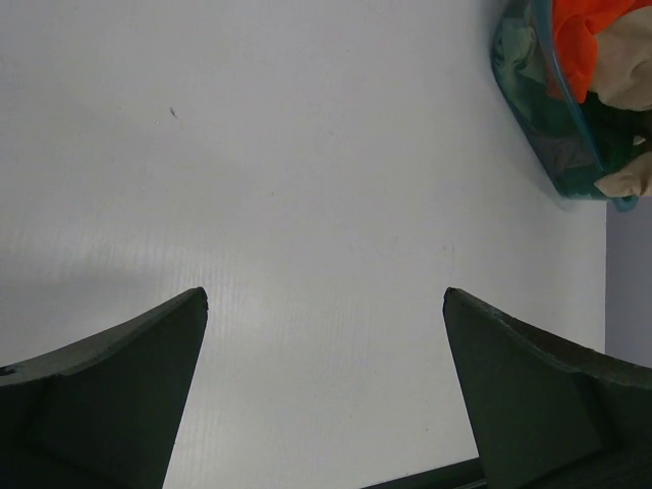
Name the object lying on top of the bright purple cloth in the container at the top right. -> There's no purple cloth; the bright one is orange.
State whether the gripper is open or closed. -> It is open.
Depth-wise, which is further back, the basin at (540, 116) or point (615, 214)? -> Farther: point (615, 214)
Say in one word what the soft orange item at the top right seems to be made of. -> Fabric
